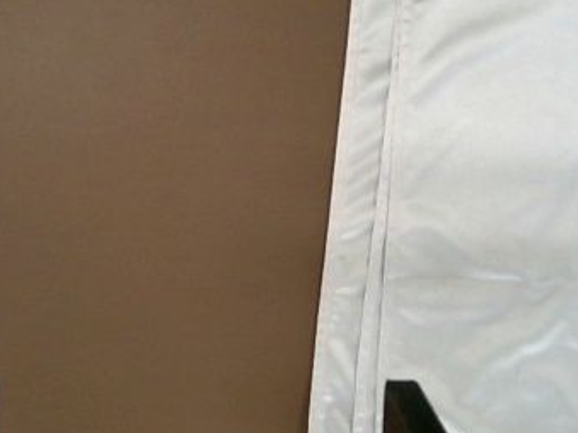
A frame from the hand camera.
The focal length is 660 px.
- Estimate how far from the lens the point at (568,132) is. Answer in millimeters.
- Its depth is about 623 mm.
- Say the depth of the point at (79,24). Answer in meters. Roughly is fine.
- 0.58 m from the camera.
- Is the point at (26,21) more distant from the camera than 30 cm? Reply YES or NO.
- YES
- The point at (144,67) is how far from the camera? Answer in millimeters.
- Somewhere near 586 mm.
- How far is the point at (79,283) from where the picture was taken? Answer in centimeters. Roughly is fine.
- 62 cm, roughly.
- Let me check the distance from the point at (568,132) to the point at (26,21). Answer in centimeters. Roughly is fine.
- They're about 51 cm apart.
